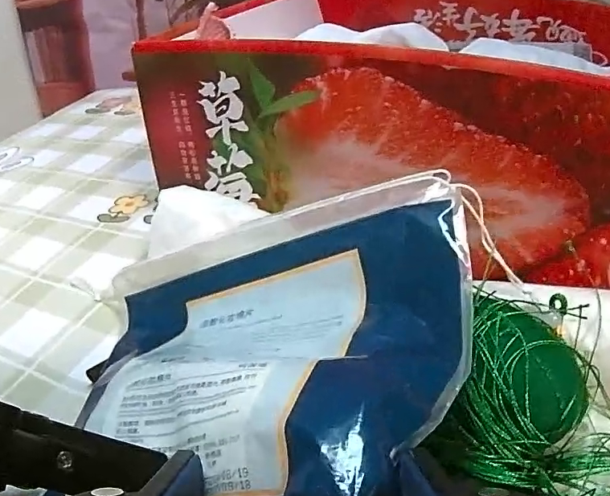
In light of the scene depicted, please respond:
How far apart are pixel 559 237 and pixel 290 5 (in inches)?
11.89

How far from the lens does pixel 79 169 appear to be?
1.602 ft

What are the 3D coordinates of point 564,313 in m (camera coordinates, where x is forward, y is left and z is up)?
(0.227, -0.105, -0.024)

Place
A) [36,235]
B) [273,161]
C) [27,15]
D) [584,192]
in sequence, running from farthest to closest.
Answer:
[27,15] → [36,235] → [273,161] → [584,192]

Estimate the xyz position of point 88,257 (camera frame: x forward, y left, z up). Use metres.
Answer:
(0.374, 0.140, -0.004)

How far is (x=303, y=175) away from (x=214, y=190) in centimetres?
6.2

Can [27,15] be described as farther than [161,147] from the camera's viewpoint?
Yes

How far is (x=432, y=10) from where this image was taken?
446 millimetres

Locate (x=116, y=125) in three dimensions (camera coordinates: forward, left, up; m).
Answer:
(0.574, 0.187, 0.126)

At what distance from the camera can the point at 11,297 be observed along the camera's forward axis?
1.145 ft

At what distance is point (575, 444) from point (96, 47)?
943mm

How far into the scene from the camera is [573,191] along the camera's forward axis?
0.240 metres

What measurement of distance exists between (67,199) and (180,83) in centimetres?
18.2

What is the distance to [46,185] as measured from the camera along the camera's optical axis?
46.8cm

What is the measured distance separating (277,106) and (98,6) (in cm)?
74.1

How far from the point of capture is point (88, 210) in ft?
1.396

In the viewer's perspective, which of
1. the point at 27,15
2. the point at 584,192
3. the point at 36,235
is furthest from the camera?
the point at 27,15

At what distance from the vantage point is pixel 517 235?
0.867ft

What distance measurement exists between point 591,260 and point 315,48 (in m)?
0.158

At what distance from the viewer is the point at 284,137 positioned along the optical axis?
0.981 ft

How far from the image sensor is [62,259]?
37.5cm

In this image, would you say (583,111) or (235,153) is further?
(235,153)

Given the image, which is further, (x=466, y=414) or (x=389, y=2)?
(x=389, y=2)
